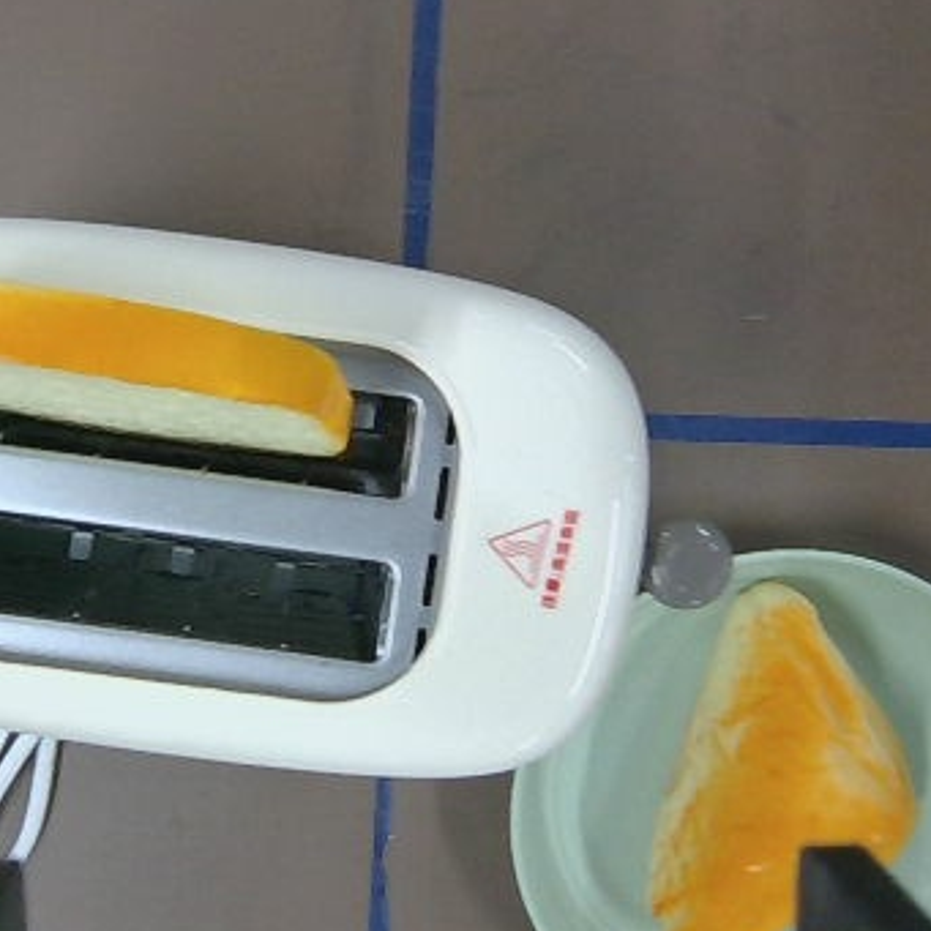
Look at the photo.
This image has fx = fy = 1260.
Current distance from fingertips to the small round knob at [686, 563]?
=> Estimated at 195 millimeters.
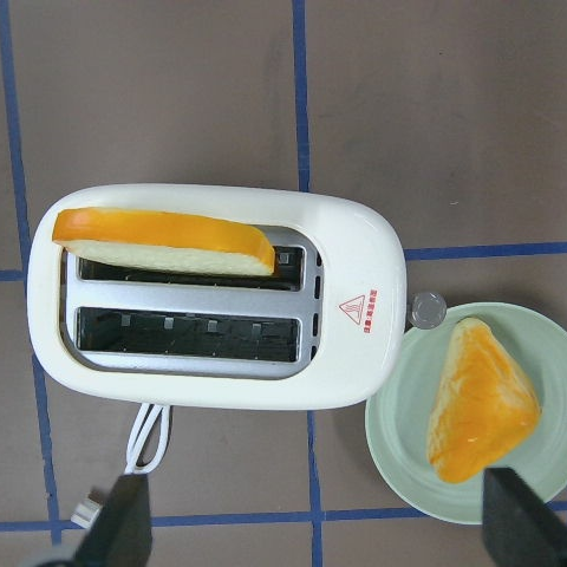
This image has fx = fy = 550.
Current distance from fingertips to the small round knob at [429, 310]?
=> Estimated at 198 millimeters.
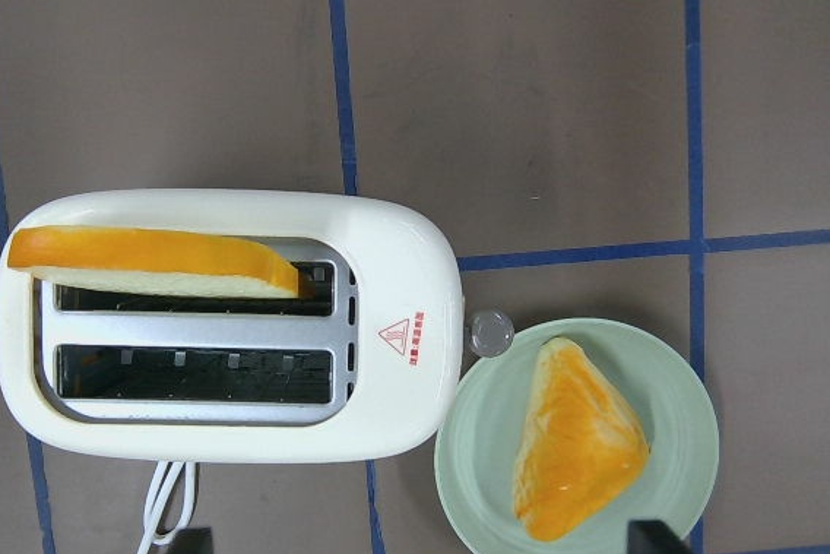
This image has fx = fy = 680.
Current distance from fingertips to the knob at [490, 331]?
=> Estimated at 188 millimeters.
